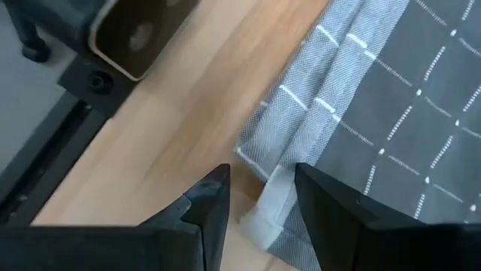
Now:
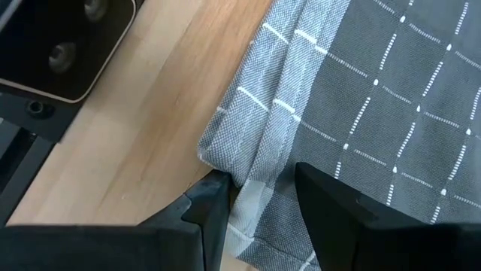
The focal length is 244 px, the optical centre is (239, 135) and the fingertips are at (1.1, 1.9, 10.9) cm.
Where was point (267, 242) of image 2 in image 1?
[295, 235]
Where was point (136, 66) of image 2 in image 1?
[189, 54]
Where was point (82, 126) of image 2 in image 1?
[134, 105]
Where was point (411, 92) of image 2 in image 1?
[452, 106]
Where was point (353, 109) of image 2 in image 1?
[393, 116]
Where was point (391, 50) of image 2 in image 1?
[437, 62]
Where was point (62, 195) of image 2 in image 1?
[108, 169]
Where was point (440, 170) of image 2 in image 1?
[472, 186]
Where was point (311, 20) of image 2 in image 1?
[364, 25]
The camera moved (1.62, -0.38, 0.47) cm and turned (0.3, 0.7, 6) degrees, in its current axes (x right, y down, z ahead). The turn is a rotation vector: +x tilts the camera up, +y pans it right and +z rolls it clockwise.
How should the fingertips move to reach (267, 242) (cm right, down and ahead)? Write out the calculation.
Match in image 1: (295, 235)
Lens distortion: small
Without the rotation = (295, 235) rotated by (-0.3, -0.7, -6) degrees = (302, 230)
Parallax in x = 302 − 267 = 35 px
Pixels from centre = 302 − 239 = 63 px
Depth = (focal length × move right − pixels from centre × move ahead) ÷ parallax = (244 × 1.62 − 63 × 0.47) ÷ 35 = (395.28 − 29.61) ÷ 35 = 365.67 ÷ 35 = 10.4 cm
Right of the camera = (x − centre x) × depth ÷ focal length = (267 − 239) × 10.4 ÷ 244 = 1.2 cm
Down from the camera = (y − centre y) × depth ÷ focal length = (242 − 135) × 10.4 ÷ 244 = 4.6 cm
From the fingertips = (right, down, depth) − fingertips = (1.2, 4.6, 10.4) − (1.1, 1.9, 10.9) = (0.1, 2.7, -0.5) cm
Would the fingertips close on that exact spot? no
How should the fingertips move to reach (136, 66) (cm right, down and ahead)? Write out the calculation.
Match in image 1: (189, 54)
Lens distortion: small
Without the rotation = (189, 54) rotated by (-0.3, -0.7, -6) degrees = (178, 61)
Parallax in x = 178 − 136 = 42 px
Pixels from centre = 178 − 239 = -61 px
Depth = (focal length × move right − pixels from centre × move ahead) ÷ parallax = (244 × 1.62 − (-61) × 0.47) ÷ 42 = (395.28 − (-28.67)) ÷ 42 = 423.95 ÷ 42 = 10.1 cm
Right of the camera = (x − centre x) × depth ÷ focal length = (136 − 239) × 10.1 ÷ 244 = -4.3 cm
Down from the camera = (y − centre y) × depth ÷ focal length = (66 − 135) × 10.1 ÷ 244 = -2.9 cm
From the fingertips = (right, down, depth) − fingertips = (-4.3, -2.9, 10.1) − (1.1, 1.9, 10.9) = (-5.4, -4.8, -0.8) cm
Would the fingertips close on that exact spot? no
